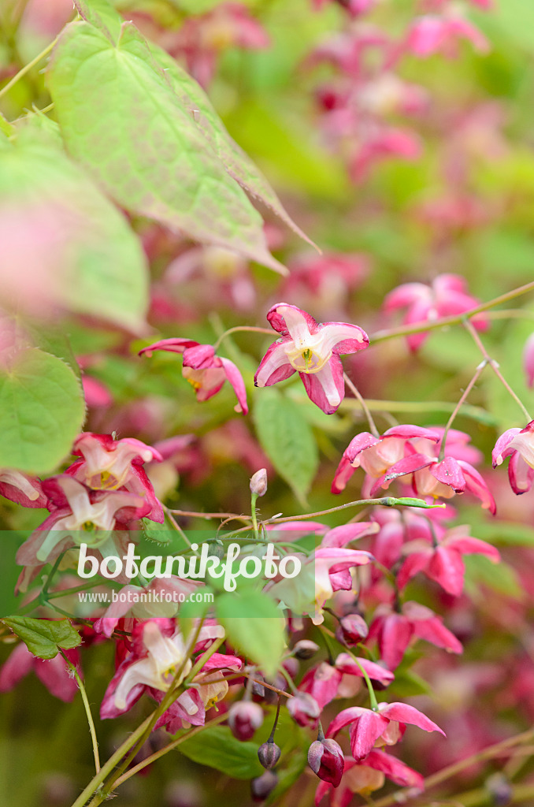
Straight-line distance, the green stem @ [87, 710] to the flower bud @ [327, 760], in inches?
about 1.8 inches
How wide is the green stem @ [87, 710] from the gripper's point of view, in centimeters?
about 0.1 centimeters
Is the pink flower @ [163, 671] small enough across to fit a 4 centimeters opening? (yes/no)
yes
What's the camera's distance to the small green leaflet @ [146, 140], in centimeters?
about 16.4 centimeters
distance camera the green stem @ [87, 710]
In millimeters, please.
about 185 millimeters
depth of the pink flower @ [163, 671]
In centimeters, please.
about 17.6 centimeters
